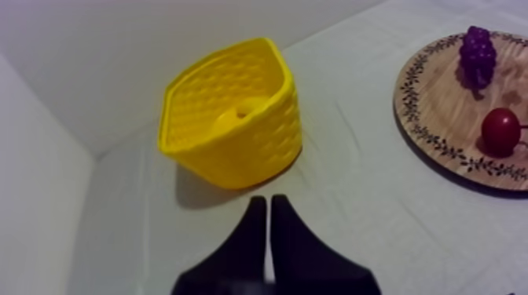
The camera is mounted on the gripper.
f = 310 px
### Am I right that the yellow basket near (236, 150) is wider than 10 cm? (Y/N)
Y

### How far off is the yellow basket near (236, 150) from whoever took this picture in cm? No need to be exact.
35

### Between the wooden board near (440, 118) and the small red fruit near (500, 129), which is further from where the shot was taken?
wooden board

